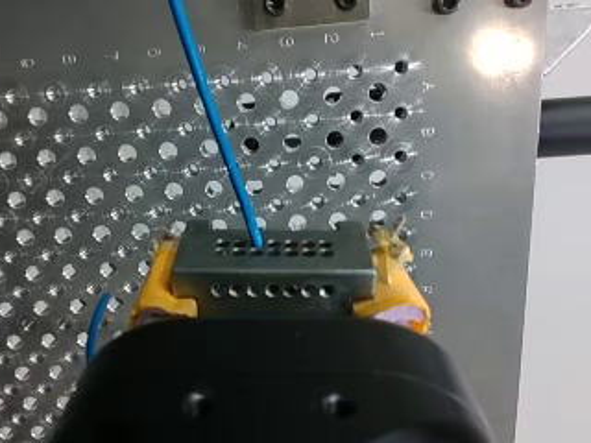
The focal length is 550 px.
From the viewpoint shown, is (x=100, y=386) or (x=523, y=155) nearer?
(x=100, y=386)

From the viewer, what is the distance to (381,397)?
7.7cm

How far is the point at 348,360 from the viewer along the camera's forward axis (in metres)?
0.083

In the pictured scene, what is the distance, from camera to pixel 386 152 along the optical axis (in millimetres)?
281

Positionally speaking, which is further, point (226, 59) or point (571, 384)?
point (571, 384)

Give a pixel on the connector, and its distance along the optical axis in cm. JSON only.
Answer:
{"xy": [270, 264], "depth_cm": 11.9}

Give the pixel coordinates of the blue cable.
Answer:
[218,130]

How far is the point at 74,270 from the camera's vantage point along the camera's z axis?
29.0cm

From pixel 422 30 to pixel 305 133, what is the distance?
7.3cm

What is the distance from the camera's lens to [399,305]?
0.117 metres

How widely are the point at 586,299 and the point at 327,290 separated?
27.3cm

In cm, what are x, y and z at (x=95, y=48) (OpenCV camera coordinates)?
(-9.2, -7.9, 25.6)

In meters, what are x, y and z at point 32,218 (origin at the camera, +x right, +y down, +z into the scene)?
(-0.134, -0.001, 0.280)

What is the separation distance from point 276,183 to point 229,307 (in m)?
0.160

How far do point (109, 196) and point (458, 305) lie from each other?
197 millimetres

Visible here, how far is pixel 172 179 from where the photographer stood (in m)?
0.273

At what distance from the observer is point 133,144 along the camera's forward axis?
26.8 cm

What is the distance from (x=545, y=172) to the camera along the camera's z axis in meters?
0.313

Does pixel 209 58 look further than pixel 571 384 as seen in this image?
No
